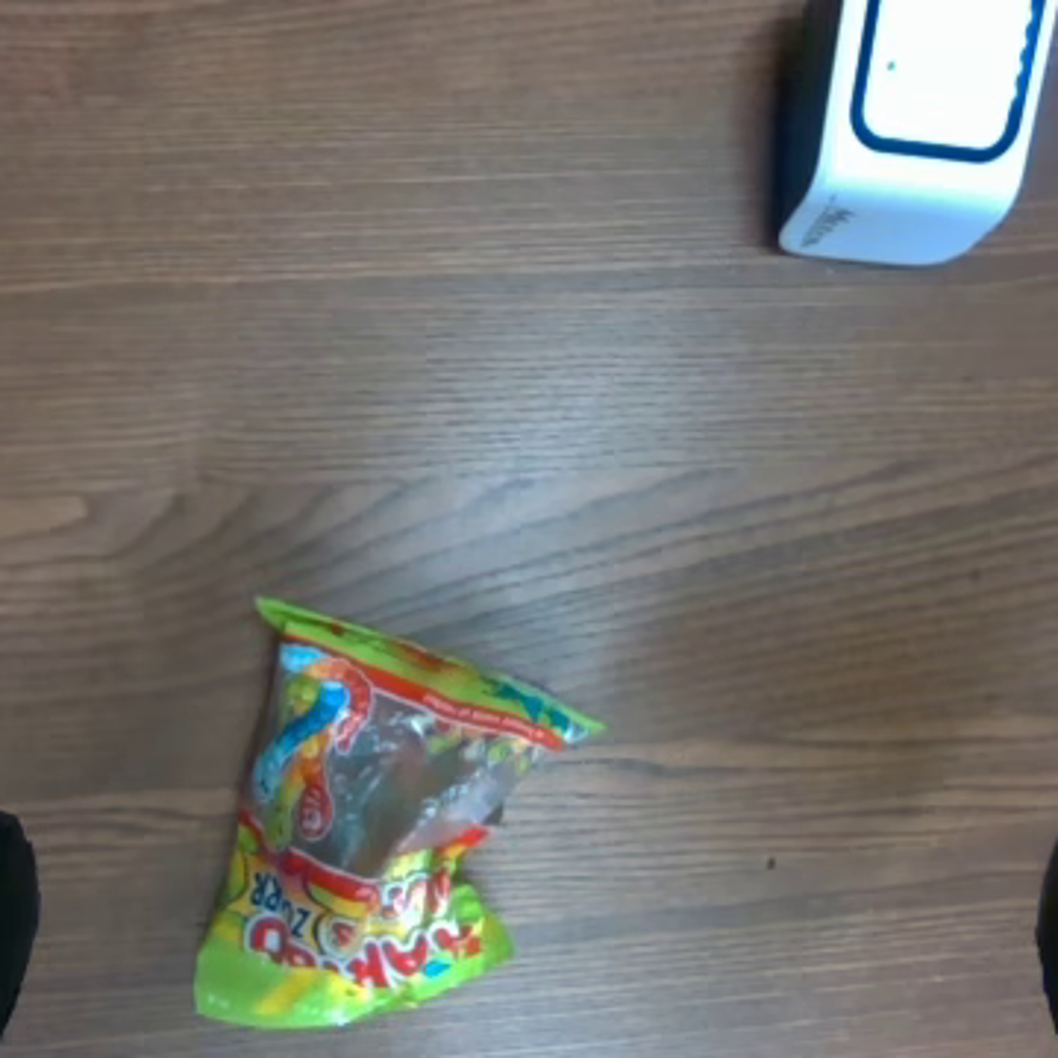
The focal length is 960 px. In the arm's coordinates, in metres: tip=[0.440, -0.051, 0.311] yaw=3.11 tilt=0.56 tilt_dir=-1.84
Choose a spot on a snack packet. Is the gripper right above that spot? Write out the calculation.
Snack packet: at (407, 736)
Going straight down, the gripper lands at: (415, 675)
Error right in the image ≈ -0.003 m
Error up in the image ≈ -0.022 m
Image right, in the arm's axes = (cos(yaw), sin(yaw)) = (cos(3.11), sin(3.11)) = (-1.000, 0.032)
Image up, in the arm's axes = (-sin(yaw), cos(yaw)) = (-0.032, -1.000)
Move = error right * image right + error up * image up = -0.003 * (-1.000, 0.032) + (-0.022) * (-0.032, -1.000) = (0.004, 0.022) m
Target = tip + move = (0.440, -0.051) + (0.004, 0.022) = (0.444, -0.029) m
Length of the move = sqrt(0.004^2 + 0.022^2) = 0.022 m
Lined up (within 0.02 m)? 0.022 >= 0.02, so no
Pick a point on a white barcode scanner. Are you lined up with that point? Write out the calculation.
White barcode scanner: at (915, 89)
Going straight down, the gripper lands at: (415, 675)
Error right in the image ≈ 0.190 m
Error up in the image ≈ 0.235 m
Image right, in the arm's axes = (cos(yaw), sin(yaw)) = (cos(3.11), sin(3.11)) = (-1.000, 0.032)
Image up, in the arm's axes = (-sin(yaw), cos(yaw)) = (-0.032, -1.000)
Move = error right * image right + error up * image up = 0.190 * (-1.000, 0.032) + 0.235 * (-0.032, -1.000) = (-0.198, -0.229) m
Target = tip + move = (0.440, -0.051) + (-0.198, -0.229) = (0.242, -0.280) m
Length of the move = sqrt((-0.198)^2 + (-0.229)^2) = 0.303 m
Lined up (within 0.02 m)? 0.303 >= 0.02, so no
